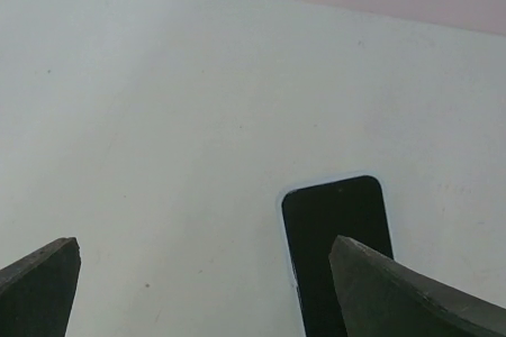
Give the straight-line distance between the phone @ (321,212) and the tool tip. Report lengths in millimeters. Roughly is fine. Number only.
169
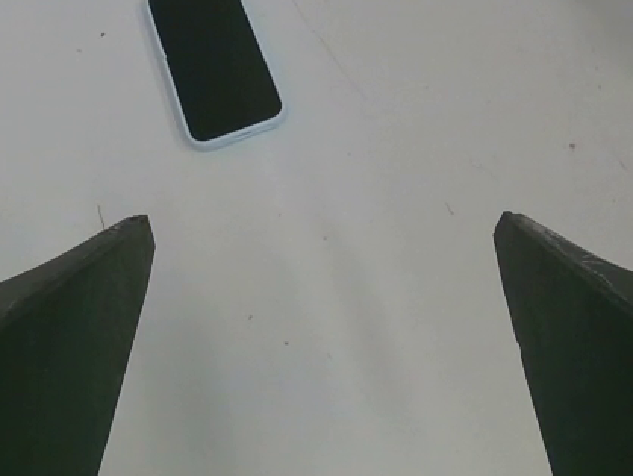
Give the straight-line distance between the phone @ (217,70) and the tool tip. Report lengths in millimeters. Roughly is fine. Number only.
318
